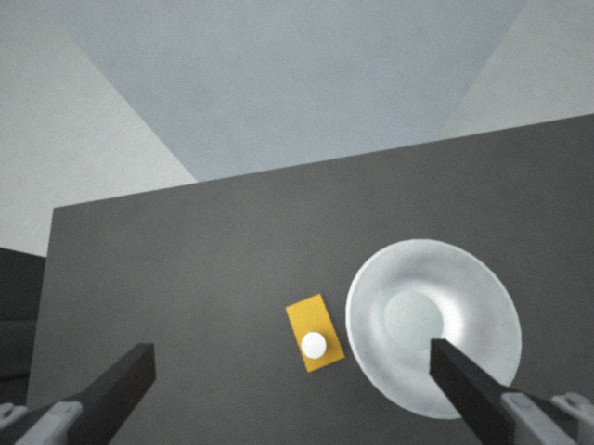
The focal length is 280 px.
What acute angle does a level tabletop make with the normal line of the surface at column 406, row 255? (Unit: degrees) Approximately 30°
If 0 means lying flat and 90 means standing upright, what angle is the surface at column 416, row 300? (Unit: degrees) Approximately 0°
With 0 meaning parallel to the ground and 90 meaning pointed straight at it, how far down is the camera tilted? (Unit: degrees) Approximately 71°
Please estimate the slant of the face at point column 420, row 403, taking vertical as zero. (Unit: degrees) Approximately 20°
